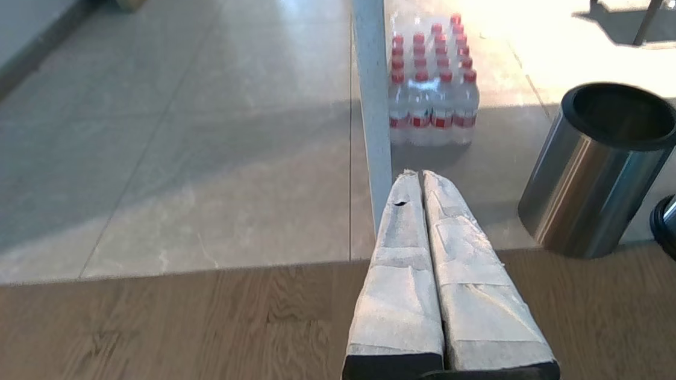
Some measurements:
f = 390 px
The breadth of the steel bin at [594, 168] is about 8 in.
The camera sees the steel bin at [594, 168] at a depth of 28 in.
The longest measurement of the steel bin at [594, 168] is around 15 in.
